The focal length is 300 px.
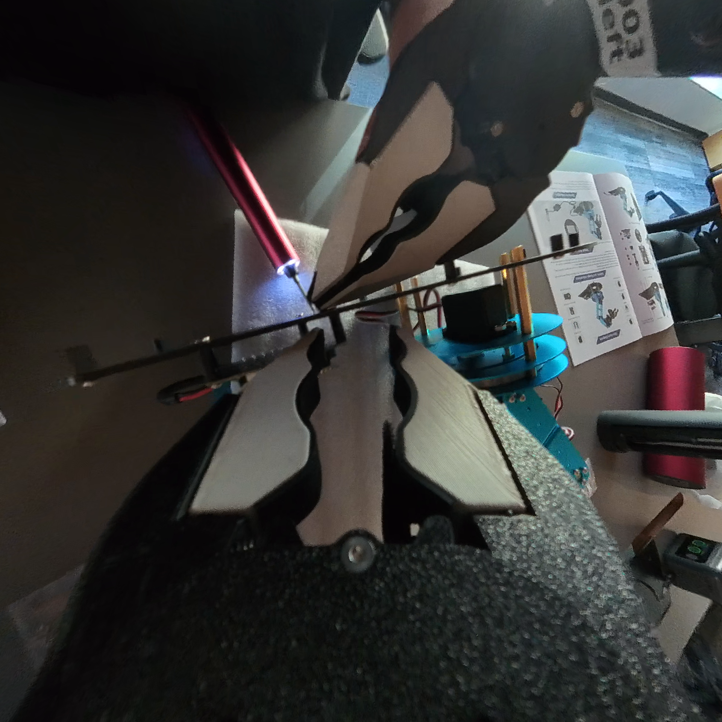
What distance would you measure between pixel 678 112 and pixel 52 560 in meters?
4.561

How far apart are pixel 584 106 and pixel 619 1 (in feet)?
0.111

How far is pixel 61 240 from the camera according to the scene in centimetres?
18.6

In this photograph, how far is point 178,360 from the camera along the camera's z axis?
0.205 m

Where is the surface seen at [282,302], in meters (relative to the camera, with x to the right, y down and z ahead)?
(-0.061, -0.046, 0.238)

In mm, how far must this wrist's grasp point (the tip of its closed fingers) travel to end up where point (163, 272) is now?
153

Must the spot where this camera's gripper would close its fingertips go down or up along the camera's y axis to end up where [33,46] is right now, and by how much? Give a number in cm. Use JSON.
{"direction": "up", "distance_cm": 17.1}

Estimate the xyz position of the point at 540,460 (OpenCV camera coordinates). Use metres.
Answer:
(0.043, 0.024, 0.072)

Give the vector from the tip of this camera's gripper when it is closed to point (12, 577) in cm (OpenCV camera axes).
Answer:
(-18.0, 12.7, 0.5)

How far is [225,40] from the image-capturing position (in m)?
0.205

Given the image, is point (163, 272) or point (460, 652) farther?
point (163, 272)

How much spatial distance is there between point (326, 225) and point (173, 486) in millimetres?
253

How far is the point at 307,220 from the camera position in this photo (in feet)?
0.861

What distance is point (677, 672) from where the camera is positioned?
62.06 inches

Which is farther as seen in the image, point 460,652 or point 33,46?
point 33,46

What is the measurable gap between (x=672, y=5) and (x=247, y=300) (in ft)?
0.773

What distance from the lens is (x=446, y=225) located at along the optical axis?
0.485ft

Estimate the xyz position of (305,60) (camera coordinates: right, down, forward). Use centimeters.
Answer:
(-4.5, -24.5, 24.7)

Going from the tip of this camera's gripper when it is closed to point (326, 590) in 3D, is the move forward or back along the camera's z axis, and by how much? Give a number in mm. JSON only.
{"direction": "back", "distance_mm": 105}

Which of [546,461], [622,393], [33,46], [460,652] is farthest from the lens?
[622,393]

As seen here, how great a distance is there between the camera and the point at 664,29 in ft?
0.332

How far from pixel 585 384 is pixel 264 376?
0.462 metres

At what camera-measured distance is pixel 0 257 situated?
6.78 inches

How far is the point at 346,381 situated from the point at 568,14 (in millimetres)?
225

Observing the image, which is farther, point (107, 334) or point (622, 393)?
point (622, 393)

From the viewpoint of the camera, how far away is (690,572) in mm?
409

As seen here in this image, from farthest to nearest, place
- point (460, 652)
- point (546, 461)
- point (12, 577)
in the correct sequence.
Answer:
1. point (12, 577)
2. point (546, 461)
3. point (460, 652)
